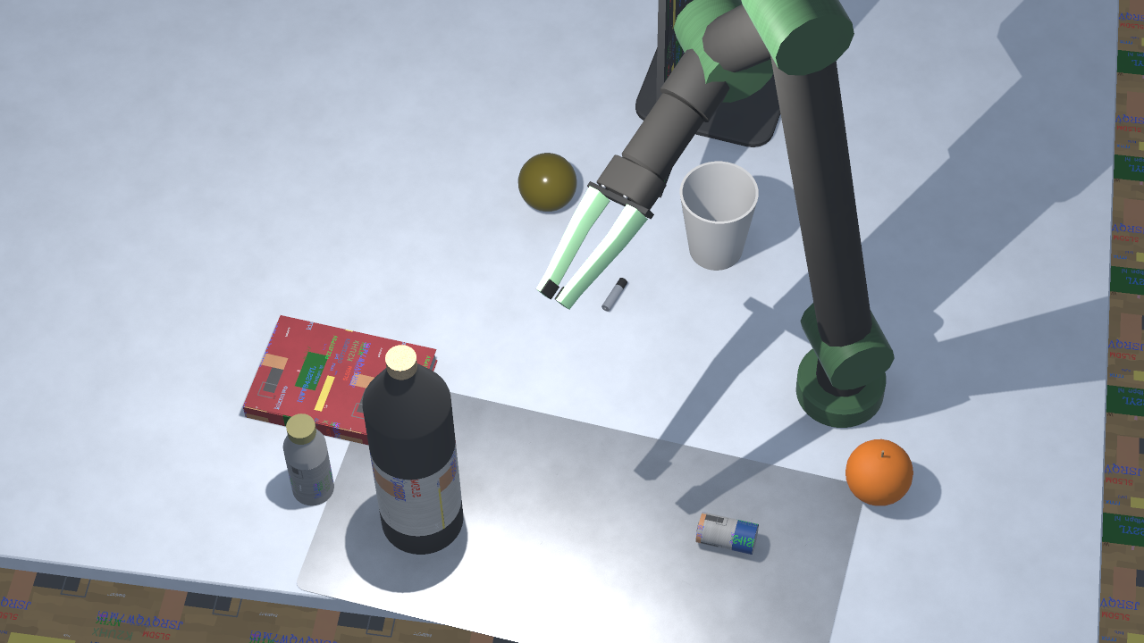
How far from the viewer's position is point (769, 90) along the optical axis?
2896mm

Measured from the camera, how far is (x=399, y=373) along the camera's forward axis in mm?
2319

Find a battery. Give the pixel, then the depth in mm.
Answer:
[727,533], 2528 mm

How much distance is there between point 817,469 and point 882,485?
3.88 inches

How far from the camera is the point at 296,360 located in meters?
2.67

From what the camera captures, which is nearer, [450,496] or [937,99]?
[450,496]

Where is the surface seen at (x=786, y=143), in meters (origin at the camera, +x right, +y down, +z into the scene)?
(0.201, -0.167, 2.252)

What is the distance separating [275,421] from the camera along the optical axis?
2.64 meters

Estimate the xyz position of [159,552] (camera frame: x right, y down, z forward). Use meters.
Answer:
(-0.438, 0.246, 2.562)

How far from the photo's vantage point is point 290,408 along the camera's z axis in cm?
263.4

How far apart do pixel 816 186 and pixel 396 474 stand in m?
0.52

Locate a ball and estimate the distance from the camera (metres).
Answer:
(547, 182), 2.758 metres

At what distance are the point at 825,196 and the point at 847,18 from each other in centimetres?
26.6

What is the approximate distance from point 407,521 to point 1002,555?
24.73 inches

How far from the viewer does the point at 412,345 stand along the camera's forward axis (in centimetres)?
267.9

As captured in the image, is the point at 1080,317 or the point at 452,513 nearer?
the point at 452,513

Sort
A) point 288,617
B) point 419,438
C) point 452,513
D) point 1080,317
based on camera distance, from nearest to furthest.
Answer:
1. point 419,438
2. point 452,513
3. point 1080,317
4. point 288,617

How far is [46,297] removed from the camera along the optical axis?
275.2 cm

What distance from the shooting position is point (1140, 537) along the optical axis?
10.761 feet
